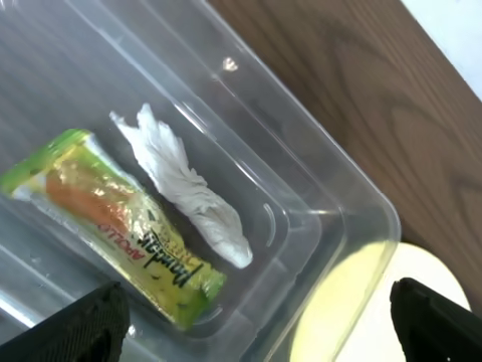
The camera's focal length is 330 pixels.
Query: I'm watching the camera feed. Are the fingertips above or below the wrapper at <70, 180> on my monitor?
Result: Below.
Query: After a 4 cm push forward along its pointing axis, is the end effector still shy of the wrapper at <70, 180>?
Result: Yes.
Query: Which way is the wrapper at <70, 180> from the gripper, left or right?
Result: Left.
